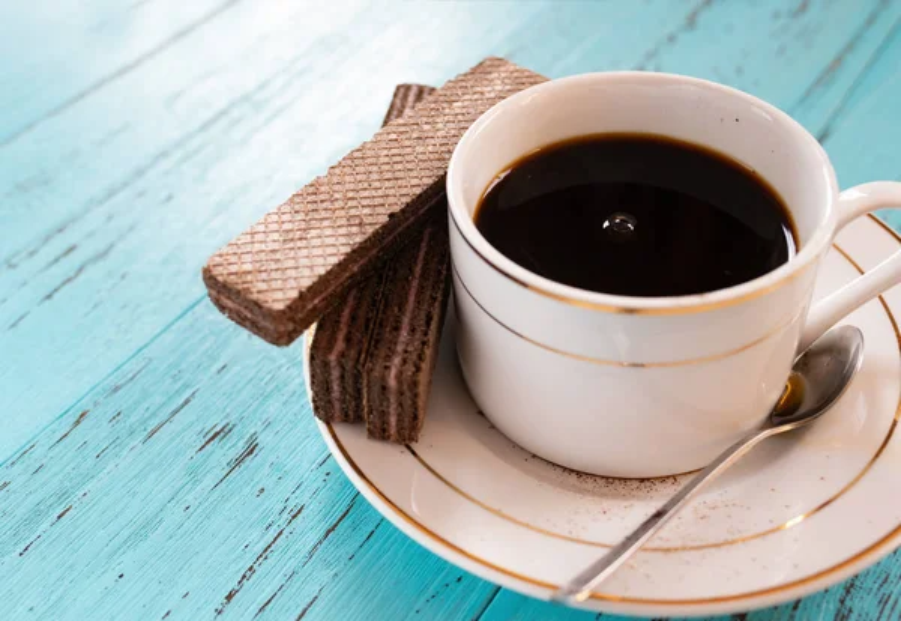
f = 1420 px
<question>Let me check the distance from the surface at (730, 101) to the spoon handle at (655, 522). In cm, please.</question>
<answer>11.3 cm.</answer>
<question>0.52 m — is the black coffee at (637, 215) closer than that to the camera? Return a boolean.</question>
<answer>True</answer>
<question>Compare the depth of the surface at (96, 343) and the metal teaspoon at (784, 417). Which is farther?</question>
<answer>The surface at (96, 343).</answer>
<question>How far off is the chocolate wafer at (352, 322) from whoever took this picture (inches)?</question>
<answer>13.8 in.</answer>
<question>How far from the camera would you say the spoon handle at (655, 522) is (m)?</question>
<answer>0.328 m.</answer>
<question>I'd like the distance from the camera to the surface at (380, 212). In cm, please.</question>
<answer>35.9 cm.</answer>
